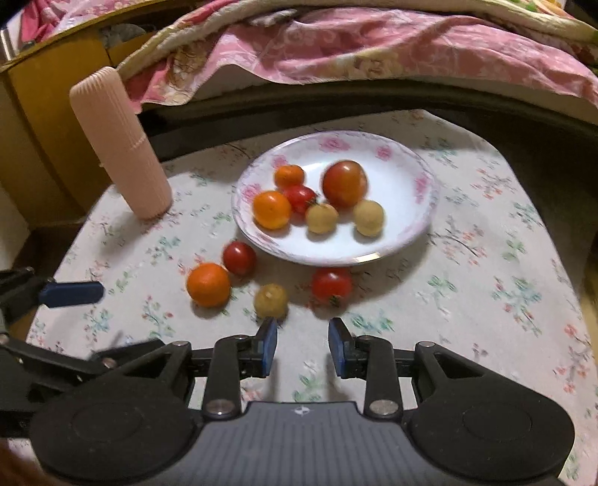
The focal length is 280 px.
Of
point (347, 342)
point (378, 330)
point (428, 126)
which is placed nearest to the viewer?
point (347, 342)

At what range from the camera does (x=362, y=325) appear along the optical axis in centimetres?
19.2

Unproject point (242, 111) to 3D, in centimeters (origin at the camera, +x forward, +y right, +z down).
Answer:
(32.5, -7.7, -19.5)

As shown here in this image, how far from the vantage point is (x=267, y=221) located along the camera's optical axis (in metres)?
0.232

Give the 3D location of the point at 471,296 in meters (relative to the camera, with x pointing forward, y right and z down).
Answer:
(0.185, 0.131, 0.028)

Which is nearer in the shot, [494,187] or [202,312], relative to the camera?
[202,312]

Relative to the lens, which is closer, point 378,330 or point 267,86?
point 378,330

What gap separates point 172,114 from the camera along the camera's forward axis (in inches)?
13.66

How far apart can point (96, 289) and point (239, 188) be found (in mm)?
157

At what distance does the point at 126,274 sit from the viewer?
258mm

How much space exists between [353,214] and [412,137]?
149mm

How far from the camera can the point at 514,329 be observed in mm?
160

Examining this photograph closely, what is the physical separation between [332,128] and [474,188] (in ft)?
0.595

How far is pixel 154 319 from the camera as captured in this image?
0.725ft

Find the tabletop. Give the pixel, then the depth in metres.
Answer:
[467, 299], 0.185 metres

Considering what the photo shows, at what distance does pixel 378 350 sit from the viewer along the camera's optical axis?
0.301 feet

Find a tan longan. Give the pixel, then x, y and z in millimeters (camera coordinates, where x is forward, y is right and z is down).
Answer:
(271, 300), at (193, -21, 28)

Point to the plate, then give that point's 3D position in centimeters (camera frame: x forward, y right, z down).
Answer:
(403, 239), at (19.3, 7.4, -1.5)

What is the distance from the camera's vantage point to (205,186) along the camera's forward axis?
330 millimetres

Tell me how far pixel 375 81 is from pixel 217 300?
0.304 m
